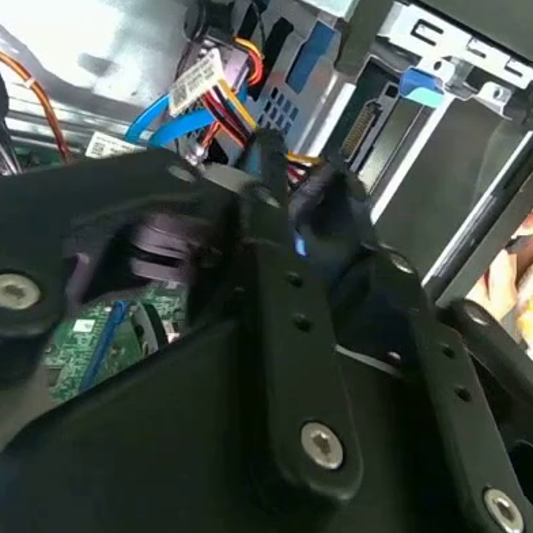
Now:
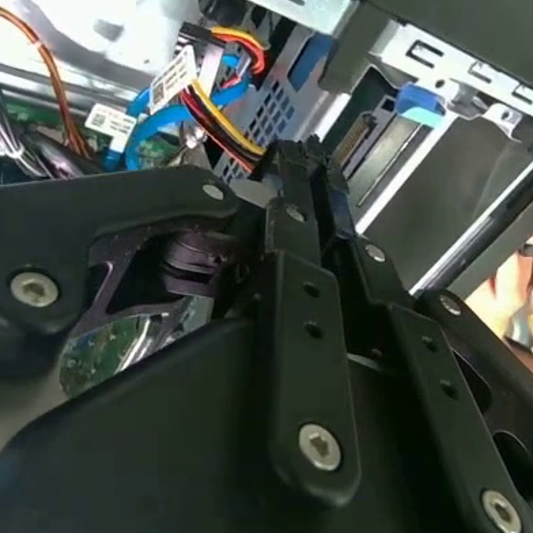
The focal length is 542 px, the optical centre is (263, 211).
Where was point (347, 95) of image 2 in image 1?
[352, 86]
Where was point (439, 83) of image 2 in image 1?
[437, 65]
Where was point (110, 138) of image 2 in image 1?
hidden
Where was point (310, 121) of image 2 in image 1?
[317, 118]
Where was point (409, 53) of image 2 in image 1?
[413, 32]
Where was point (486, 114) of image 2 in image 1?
[479, 94]
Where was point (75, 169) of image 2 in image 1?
hidden
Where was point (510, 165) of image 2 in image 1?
[501, 146]
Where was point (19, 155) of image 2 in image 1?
hidden
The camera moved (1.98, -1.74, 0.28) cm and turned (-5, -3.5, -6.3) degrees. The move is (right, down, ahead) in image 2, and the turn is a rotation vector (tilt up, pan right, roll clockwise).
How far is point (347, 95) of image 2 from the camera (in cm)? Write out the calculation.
In image 1: (352, 86)
Lens distortion: small
Without the rotation = (352, 86) rotated by (5, 3.5, 6.3) degrees = (405, 46)
Shift in x = 405 - 347 = 58 px
Pixels from centre = 405 - 263 = 142 px
Depth = (focal length · move right - pixels from centre · move ahead) / shift = (542 · 1.98 - 142 · 0.28) / 58 = (1073.16 - 39.76) / 58 = 1033.4 / 58 = 17.8 cm
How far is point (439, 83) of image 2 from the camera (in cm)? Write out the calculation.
In image 1: (437, 65)
Lens distortion: small
Without the rotation = (437, 65) rotated by (5, 3.5, 6.3) degrees = (498, 32)
Shift in x = 498 - 439 = 59 px
Pixels from centre = 498 - 263 = 235 px
Depth = (focal length · move right - pixels from centre · move ahead) / shift = (542 · 1.98 - 235 · 0.28) / 59 = (1073.16 - 65.8) / 59 = 1007.36 / 59 = 17.1 cm
